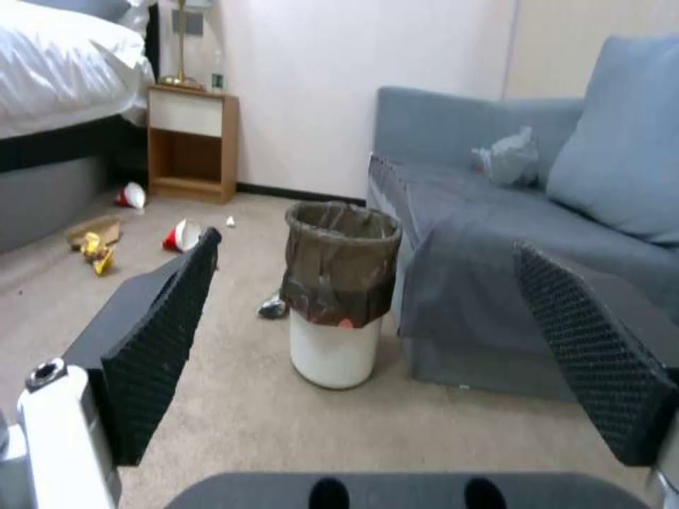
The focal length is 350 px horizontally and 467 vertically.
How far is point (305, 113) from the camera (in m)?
1.960
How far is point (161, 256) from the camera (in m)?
1.158
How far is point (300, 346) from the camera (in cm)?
71.5
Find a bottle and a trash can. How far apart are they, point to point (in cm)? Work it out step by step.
Bottle: at (218, 64), depth: about 186.4 cm
Trash can: at (343, 244), depth: about 61.7 cm
Difference in the image plane: about 102.0 cm
Depth difference = 186.4 - 61.7 = 124.7 cm
Straight-line distance = sqrt(difference in the image plane^2 + depth difference^2) = sqrt(102.0^2 + 124.7^2) = 161.1 cm
